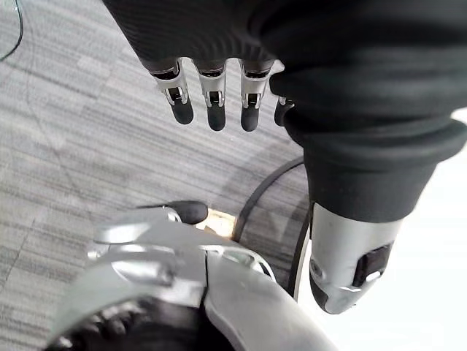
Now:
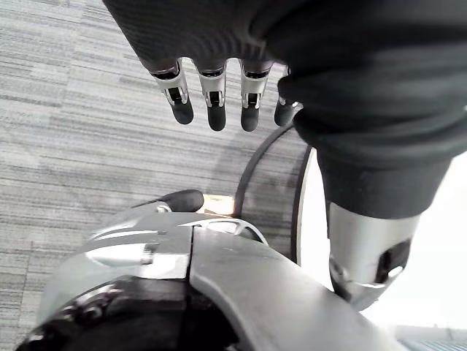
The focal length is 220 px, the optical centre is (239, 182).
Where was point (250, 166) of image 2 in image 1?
[259, 190]
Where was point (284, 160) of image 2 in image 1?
[293, 192]
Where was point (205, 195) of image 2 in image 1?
[210, 209]
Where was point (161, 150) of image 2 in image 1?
[178, 158]
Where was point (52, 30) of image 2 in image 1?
[106, 30]
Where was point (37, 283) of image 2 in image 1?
[28, 262]
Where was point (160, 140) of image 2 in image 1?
[179, 148]
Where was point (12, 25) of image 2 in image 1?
[70, 17]
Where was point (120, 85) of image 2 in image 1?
[155, 91]
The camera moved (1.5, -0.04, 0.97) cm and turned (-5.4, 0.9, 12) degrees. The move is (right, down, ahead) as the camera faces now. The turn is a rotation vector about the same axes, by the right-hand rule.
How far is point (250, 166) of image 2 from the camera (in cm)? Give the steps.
In image 1: (259, 190)
Lens distortion: small
Corrected for the turn = (259, 190) rotated by (5.4, -0.9, -12) degrees = (255, 165)
Disparity in x = 255 - 250 = 5 px, too small to triangulate
Depth ≈ 65.5 cm
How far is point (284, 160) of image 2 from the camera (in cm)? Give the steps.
In image 1: (293, 192)
Lens distortion: small
Corrected for the turn = (293, 192) rotated by (5.4, -0.9, -12) degrees = (288, 160)
Disparity in x = 288 - 284 = 4 px, too small to triangulate
Depth ≈ 68.4 cm
